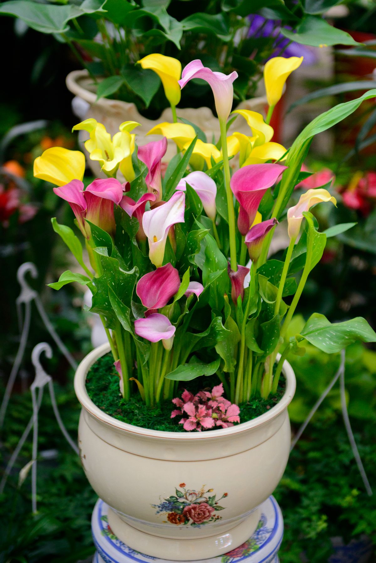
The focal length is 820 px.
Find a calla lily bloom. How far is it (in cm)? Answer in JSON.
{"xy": [162, 224], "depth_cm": 99.2}
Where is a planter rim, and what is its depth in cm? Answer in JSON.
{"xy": [174, 435], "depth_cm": 101.5}
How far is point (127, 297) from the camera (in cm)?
105.5
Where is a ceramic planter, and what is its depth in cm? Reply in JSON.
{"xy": [130, 112], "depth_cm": 141.5}
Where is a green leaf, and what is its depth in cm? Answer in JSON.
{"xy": [318, 33], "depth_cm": 133.9}
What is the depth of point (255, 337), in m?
1.11
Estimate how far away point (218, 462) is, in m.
1.04
